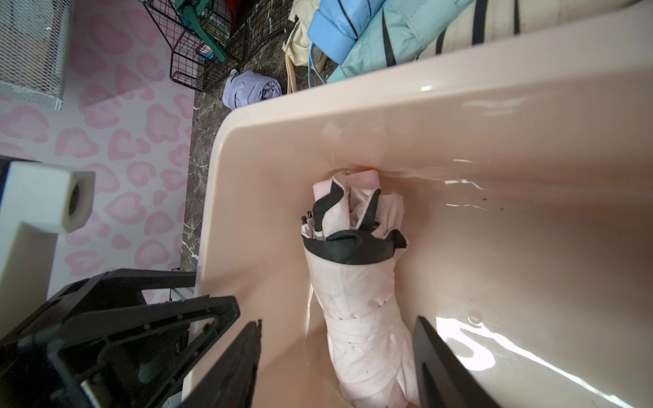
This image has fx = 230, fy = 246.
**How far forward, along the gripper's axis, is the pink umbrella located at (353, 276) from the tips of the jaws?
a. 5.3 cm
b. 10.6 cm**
a

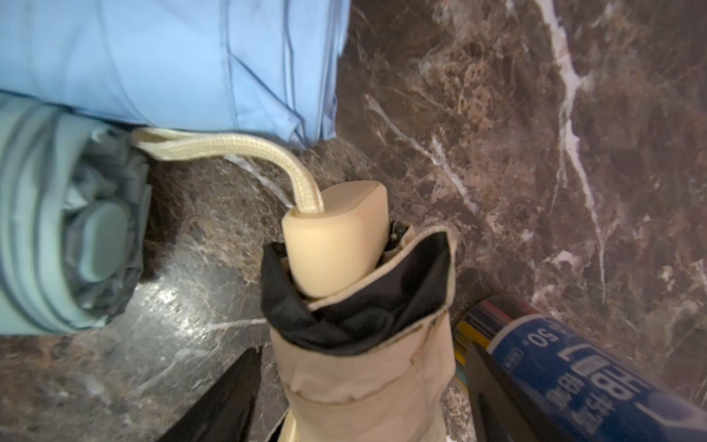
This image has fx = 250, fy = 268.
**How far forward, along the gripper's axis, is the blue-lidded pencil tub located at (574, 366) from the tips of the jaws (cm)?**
0.5 cm

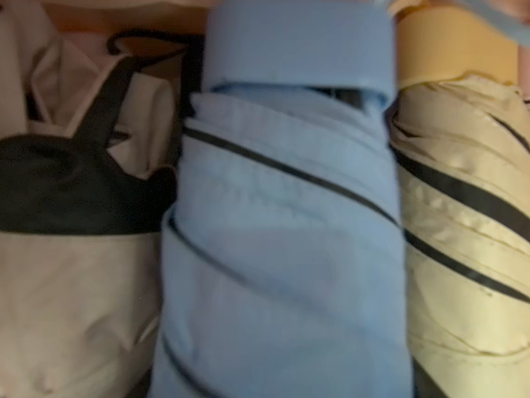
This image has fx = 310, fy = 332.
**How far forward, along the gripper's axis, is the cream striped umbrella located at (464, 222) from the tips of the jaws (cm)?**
1.7 cm

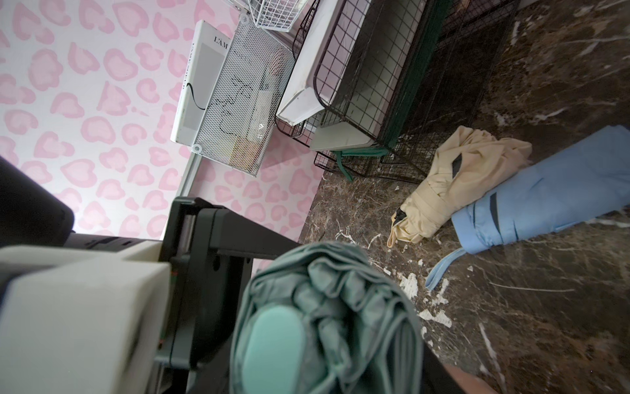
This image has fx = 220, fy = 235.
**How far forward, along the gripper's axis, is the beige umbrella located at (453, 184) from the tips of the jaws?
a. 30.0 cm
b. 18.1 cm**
b

